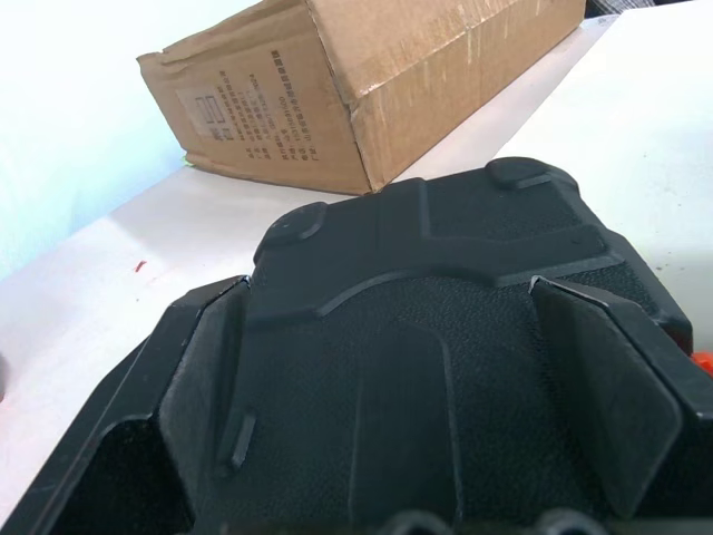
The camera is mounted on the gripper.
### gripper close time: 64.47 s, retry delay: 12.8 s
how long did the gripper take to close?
64.47 s

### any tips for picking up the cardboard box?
support it from underneath with both hands, since it looks a bit worn.

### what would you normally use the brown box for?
packing, storing or shipping stuff

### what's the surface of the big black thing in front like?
pebbled, with smooth raised bands

### Which is more close to camera, pixel (220, 159) or the cardboard box near (368, 78)?
the cardboard box near (368, 78)

